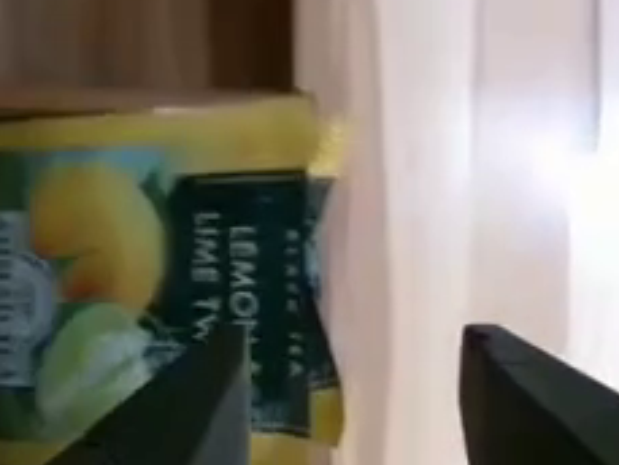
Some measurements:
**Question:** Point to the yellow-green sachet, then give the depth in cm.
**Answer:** (150, 282), 15.8 centimeters

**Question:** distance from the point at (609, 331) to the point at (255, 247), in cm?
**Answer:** ~19.3 centimeters.

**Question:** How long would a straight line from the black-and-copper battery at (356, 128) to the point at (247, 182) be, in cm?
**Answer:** Black-and-copper battery not visible.

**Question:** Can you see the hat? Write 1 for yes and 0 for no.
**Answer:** 0

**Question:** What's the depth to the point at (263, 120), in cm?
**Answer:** ~15.1 centimeters.

